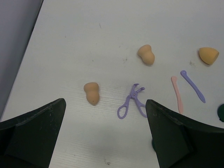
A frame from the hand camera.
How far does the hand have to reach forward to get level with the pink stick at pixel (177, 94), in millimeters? ~138mm.
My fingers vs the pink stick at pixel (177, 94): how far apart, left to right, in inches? 7.4in to the right.
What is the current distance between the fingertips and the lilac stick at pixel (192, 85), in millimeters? ~329mm.
